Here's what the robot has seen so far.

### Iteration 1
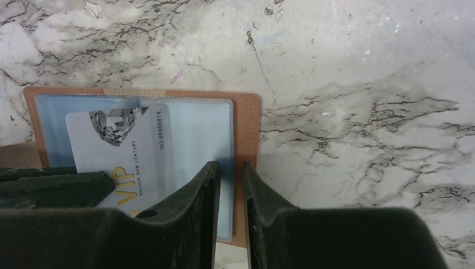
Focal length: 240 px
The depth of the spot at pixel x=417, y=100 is 12.3 cm.
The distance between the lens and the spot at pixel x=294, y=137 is 14.3 cm.

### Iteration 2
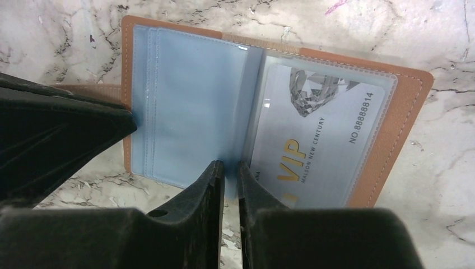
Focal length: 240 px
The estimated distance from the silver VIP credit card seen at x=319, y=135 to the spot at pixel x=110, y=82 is 13.5 cm.
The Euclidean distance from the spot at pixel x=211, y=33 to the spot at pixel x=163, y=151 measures 8.0 cm.

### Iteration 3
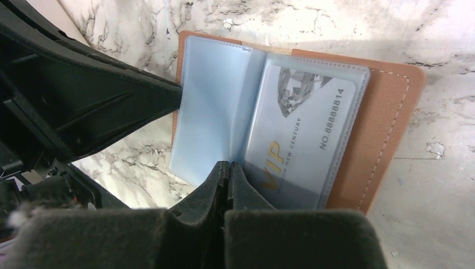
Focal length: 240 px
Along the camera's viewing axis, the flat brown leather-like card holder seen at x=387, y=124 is 9.6 cm out.
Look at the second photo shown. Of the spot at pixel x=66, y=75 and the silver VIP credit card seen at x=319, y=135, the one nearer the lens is the silver VIP credit card seen at x=319, y=135.
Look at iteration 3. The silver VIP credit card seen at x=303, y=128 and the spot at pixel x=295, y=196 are 3.4 cm apart.
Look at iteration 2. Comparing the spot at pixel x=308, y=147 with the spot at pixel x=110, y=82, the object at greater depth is the spot at pixel x=110, y=82.
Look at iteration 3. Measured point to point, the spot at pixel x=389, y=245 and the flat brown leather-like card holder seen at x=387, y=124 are 7.2 cm apart.
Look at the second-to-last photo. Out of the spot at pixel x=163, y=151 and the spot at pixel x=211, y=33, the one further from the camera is the spot at pixel x=163, y=151.
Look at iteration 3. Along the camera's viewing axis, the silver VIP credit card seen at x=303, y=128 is 11.1 cm out.
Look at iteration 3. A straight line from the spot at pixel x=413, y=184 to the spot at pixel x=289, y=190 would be 5.7 cm long.
